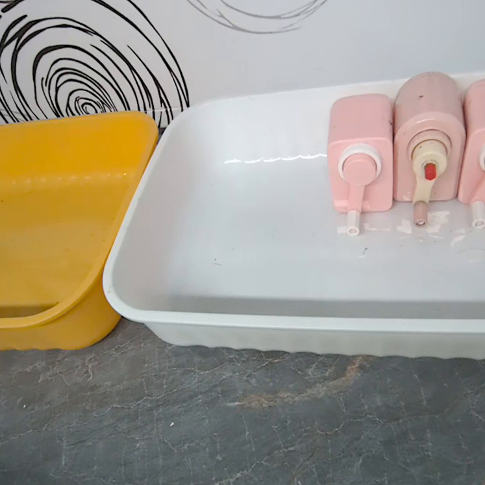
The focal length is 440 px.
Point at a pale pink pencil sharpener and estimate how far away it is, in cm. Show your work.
Location: (360, 123)
Edges: (328, 164), (393, 164)
Span in the image = 393 - 328 = 65 px
True span ≈ 5.3 cm
Distance = focal length * true span / span in the image = 440 * 5.3 / 65 = 35.9 cm
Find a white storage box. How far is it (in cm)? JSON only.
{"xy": [239, 265], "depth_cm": 40.2}
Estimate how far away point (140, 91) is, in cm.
57.3
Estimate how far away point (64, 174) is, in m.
0.519
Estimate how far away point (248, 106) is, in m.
0.436
